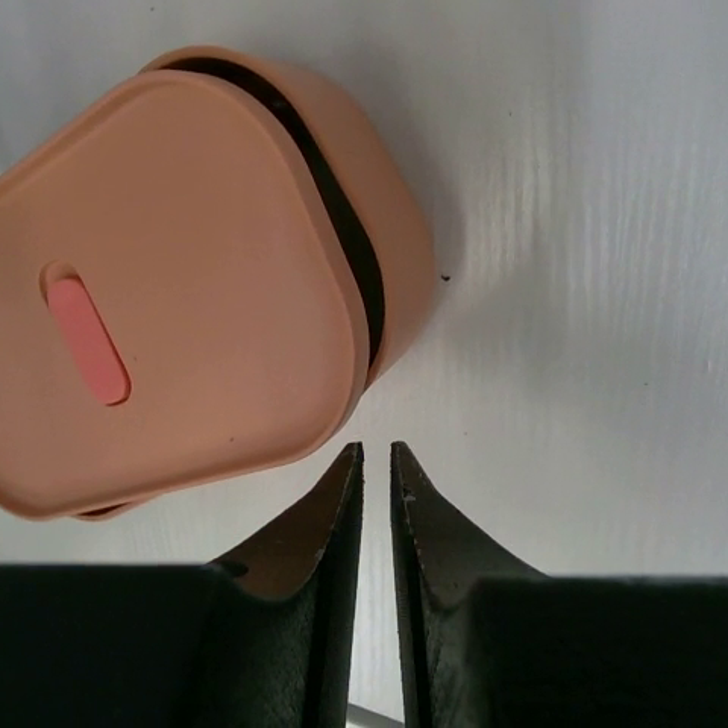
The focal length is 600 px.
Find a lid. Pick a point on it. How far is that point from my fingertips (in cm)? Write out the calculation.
Where the fingertips would meet: at (373, 449), depth ≈ 14.9 cm
Lid: at (134, 322), depth ≈ 17.2 cm
Forward = object depth − fingertip depth = 17.2 − 14.9 = 2.3 cm
Right of the fingertips ≈ -7.0 cm
Down from the fingertips ≈ -3.4 cm
Distance = √(forward² + right² + down²) = √(2.3² + (-7.0)² + (-3.4)²) = 8.1 cm
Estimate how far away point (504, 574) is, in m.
0.070
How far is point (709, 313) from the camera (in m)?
0.158
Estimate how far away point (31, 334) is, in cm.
19.1
